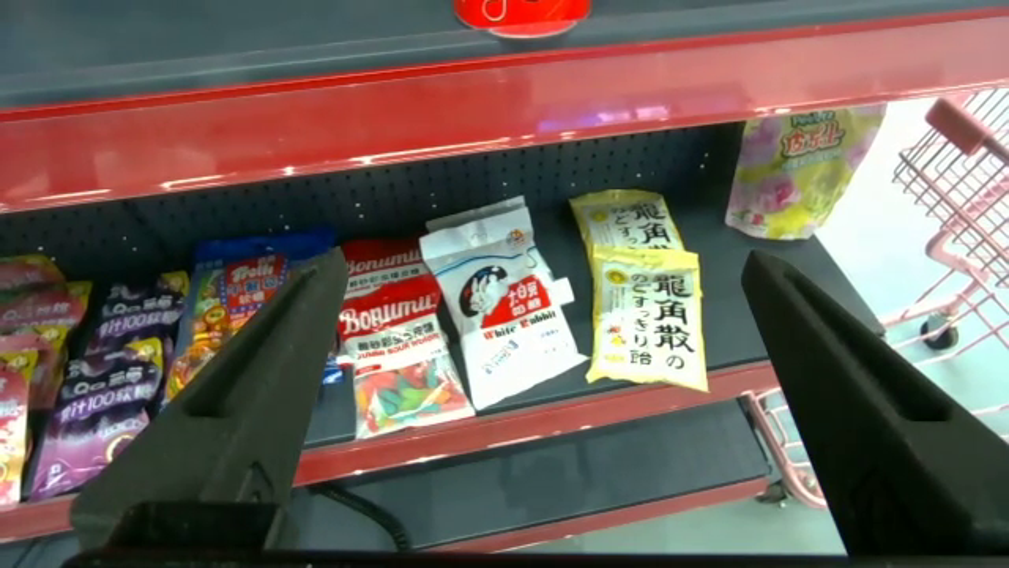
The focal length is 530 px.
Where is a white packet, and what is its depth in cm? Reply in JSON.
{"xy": [484, 261], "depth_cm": 62.2}
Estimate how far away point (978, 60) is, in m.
0.270
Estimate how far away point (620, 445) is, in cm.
94.1
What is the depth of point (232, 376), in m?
0.087
